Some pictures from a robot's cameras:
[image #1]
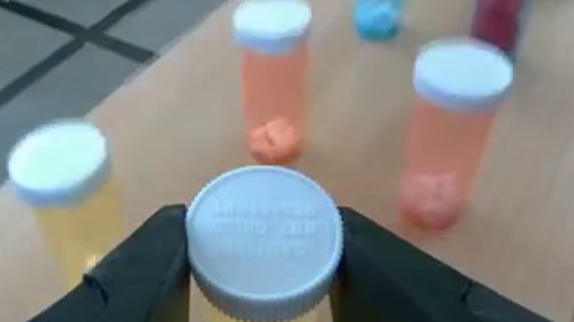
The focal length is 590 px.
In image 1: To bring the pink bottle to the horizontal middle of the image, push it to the left.
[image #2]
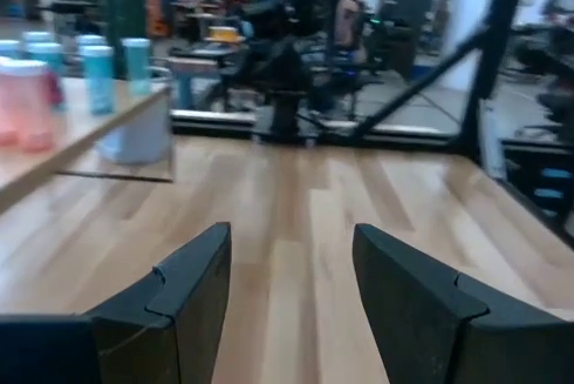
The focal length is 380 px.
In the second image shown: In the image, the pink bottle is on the left.
